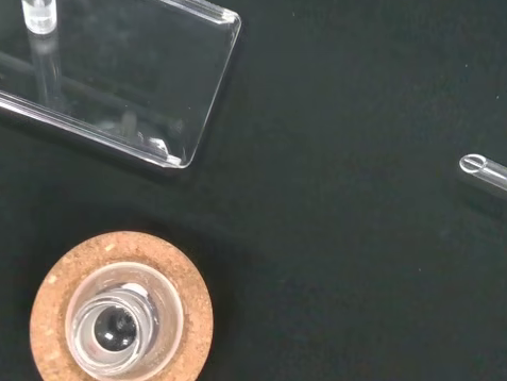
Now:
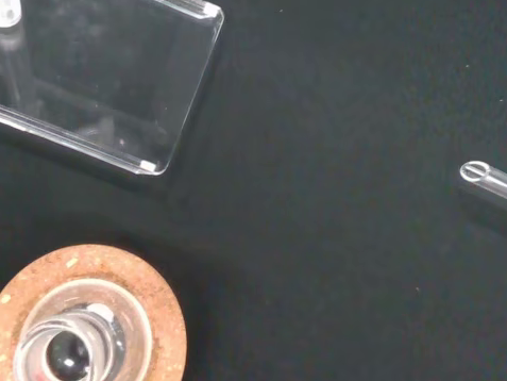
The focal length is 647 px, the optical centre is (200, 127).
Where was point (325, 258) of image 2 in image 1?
[335, 242]
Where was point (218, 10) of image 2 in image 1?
[235, 15]
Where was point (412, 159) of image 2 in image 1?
[415, 152]
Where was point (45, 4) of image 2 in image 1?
[77, 12]
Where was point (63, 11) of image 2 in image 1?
[94, 18]
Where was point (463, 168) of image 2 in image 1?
[462, 161]
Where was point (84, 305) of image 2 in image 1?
[120, 285]
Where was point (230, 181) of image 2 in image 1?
[248, 173]
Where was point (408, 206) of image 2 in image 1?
[411, 196]
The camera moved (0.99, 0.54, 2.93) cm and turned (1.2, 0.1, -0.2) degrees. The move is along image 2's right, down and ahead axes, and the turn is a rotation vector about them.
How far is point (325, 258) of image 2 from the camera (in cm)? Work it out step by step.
Match in image 1: (335, 242)
Lens distortion: small
With the camera's turn undone = (335, 242) rotated by (-1.2, -0.1, 0.2) degrees = (334, 256)
Disparity in x = 334 - 325 = 9 px, too small to triangulate
Estimated depth: about 30.6 cm
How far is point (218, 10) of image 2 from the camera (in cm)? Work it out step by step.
Match in image 1: (235, 15)
Lens distortion: small
With the camera's turn undone = (235, 15) rotated by (-1.2, -0.1, 0.2) degrees = (234, 29)
Disparity in y = 29 - 10 = 19 px
Pixels from centre = 29 - 127 = -98 px
Depth = (focal length * move down - pixels from centre * move ahead) / disparity = (647 * 0.54 - (-98) * 2.93) / 19 = (349.38 - (-287.14)) / 19 = 636.52 / 19 = 33.5 cm
